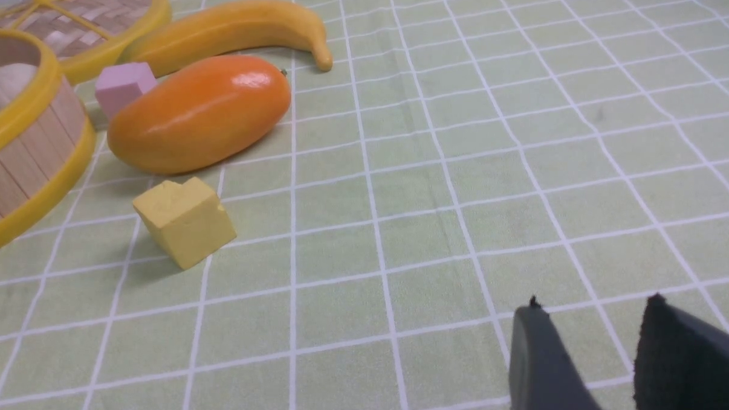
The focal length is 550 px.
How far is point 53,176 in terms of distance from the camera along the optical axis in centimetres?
37.0

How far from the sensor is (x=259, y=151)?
382 mm

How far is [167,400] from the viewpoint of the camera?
25.1 cm

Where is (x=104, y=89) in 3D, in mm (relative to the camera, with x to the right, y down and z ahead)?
(-188, -84, 405)

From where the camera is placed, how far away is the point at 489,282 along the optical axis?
0.270 meters

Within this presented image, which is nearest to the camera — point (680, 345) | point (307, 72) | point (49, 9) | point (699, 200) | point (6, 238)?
point (680, 345)

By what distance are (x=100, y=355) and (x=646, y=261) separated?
273 mm

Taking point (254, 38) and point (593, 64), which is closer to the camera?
point (593, 64)

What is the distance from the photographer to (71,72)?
49.0 centimetres

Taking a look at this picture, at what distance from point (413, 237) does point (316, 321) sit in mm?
71

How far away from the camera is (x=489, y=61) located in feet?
1.385

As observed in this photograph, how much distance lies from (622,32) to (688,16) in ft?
0.180

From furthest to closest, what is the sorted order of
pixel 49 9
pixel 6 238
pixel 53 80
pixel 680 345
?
pixel 49 9 → pixel 53 80 → pixel 6 238 → pixel 680 345

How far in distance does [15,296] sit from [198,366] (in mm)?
133

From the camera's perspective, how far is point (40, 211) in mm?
363

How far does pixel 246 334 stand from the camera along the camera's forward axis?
27.0cm

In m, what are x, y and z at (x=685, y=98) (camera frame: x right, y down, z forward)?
(0.207, -0.068, 0.351)

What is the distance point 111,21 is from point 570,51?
16.43 inches

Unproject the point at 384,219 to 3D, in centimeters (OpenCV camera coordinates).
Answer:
(1.2, 0.8, 31.4)

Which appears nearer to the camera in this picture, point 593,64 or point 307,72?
point 593,64

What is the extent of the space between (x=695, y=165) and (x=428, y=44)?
0.751 feet

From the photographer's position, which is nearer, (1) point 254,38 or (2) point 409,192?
(2) point 409,192

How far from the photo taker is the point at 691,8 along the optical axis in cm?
43.2
